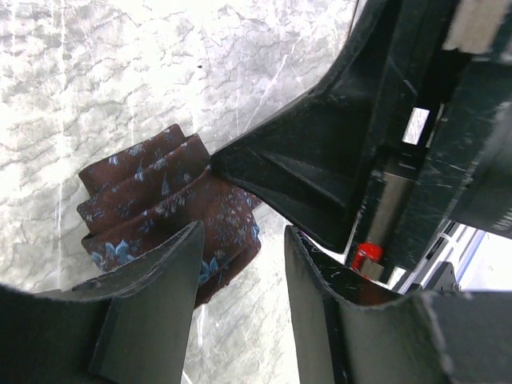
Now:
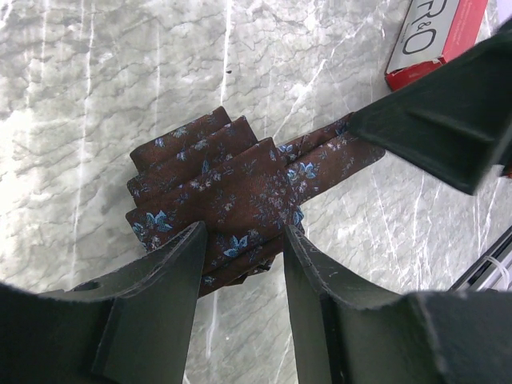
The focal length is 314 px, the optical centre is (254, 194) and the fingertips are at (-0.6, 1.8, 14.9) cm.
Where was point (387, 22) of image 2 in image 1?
[339, 21]
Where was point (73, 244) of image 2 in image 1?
[58, 240]
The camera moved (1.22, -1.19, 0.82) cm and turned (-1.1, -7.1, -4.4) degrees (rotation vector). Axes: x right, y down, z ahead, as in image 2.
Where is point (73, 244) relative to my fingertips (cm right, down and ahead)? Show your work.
In image 1: (58, 240)
Lens distortion: small
Corrected for the turn = (58, 240) rotated by (1.1, 7.1, 4.4) degrees = (106, 218)
Parallax in x = 106 - 73 = 33 px
Pixels from centre = 106 - 254 = -148 px
Depth = (focal length * move right - pixels from centre * move ahead) / parallax = (314 * 1.22 - (-148) * 0.82) / 33 = (383.08 - (-121.36)) / 33 = 504.44 / 33 = 15.3 cm
Right of the camera: about -9.0 cm
Down from the camera: about 2.5 cm
From the fingertips = (right, down, depth) - fingertips = (-9.0, 2.5, 15.3) - (-0.6, 1.8, 14.9) = (-8.4, 0.7, 0.4) cm
Between the fingers? no
